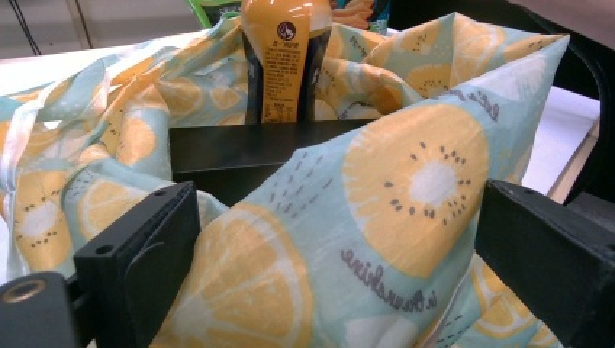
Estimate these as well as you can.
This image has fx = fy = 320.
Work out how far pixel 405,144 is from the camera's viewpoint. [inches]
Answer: 3.3
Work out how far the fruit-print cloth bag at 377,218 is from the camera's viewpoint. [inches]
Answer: 3.0
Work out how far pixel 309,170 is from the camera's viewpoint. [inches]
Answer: 3.2
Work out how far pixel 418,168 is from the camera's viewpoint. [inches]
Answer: 3.2
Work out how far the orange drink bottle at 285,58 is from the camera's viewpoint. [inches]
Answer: 7.3
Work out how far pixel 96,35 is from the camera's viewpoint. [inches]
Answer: 48.5
